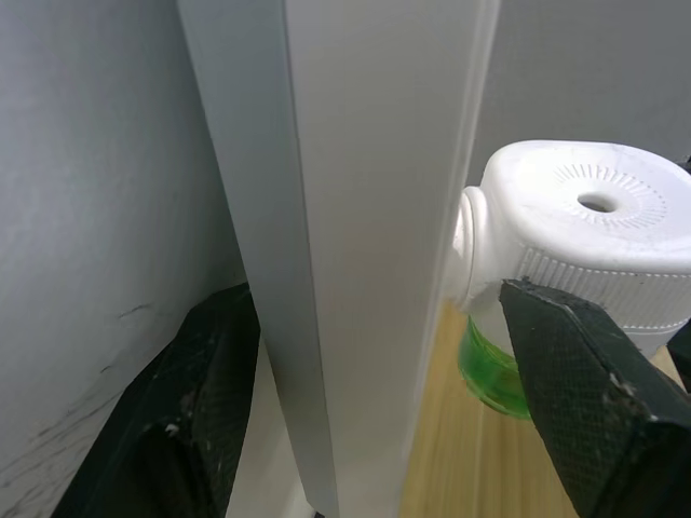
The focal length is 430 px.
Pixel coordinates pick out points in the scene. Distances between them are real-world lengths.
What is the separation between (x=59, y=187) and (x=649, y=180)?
134 millimetres

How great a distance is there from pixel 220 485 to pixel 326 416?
33 mm

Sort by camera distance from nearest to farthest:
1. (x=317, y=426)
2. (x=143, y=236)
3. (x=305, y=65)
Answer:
(x=305, y=65) < (x=143, y=236) < (x=317, y=426)

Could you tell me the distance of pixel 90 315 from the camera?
2.74 inches

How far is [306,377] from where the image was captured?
0.291 feet

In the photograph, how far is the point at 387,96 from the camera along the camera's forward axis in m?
0.056

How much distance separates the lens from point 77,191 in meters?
0.064

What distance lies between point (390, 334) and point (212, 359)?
3.3cm

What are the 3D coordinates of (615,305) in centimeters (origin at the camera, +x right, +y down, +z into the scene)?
(6.2, 1.1, 9.5)

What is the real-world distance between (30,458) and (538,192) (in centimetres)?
11.8

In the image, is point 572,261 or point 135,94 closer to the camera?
point 135,94

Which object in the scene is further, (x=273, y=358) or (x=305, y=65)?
(x=273, y=358)

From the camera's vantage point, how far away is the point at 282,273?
6.8 centimetres

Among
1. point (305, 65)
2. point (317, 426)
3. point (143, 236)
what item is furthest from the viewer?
point (317, 426)

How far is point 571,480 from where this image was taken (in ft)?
0.235

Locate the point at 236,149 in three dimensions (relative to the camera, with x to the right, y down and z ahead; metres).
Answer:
(-0.014, -0.015, 0.059)

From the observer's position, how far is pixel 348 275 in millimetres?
68

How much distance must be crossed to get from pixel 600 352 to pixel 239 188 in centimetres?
6.0

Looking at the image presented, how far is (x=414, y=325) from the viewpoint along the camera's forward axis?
0.082 meters

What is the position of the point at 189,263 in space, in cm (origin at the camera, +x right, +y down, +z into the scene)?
(-2.9, 0.2, 8.2)

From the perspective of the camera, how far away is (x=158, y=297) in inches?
3.12

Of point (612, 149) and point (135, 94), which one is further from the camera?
point (612, 149)

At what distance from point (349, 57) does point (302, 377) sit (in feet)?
0.203
